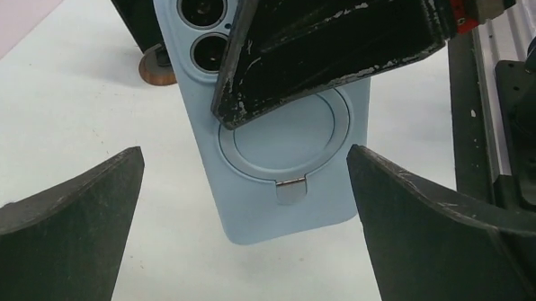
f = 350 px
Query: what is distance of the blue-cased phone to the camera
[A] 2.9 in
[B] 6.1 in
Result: B
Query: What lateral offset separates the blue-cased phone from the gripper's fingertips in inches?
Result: Right 0.5 in.
